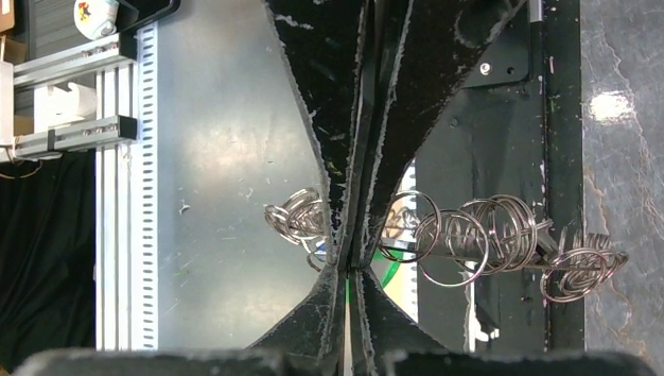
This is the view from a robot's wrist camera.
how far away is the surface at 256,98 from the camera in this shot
53.2 cm
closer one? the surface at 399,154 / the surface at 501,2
The surface at 501,2
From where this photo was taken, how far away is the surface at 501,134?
39.5 cm
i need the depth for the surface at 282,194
50.6 cm
